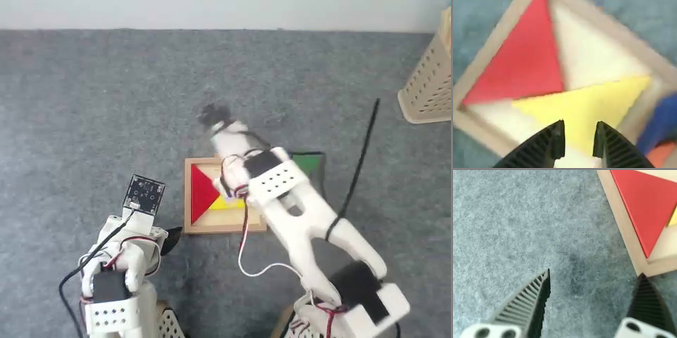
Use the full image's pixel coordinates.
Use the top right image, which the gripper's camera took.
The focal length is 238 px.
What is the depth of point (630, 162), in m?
0.10
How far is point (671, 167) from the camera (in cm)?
17.1
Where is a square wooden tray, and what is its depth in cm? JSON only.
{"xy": [490, 42], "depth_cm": 16.0}
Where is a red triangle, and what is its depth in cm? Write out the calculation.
Position in the image: (523, 64)
Edges: (502, 45), (564, 88)
Size in the image = sqrt((564 - 502)**2 + (88 - 45)**2) = 75 px
Physical size ~ 5.0 cm
Depth = focal length * physical size / size in the image = 238 * 5.0 / 75 = 15.9 cm
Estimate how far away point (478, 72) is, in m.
0.16
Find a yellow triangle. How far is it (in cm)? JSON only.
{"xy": [583, 106], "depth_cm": 16.7}
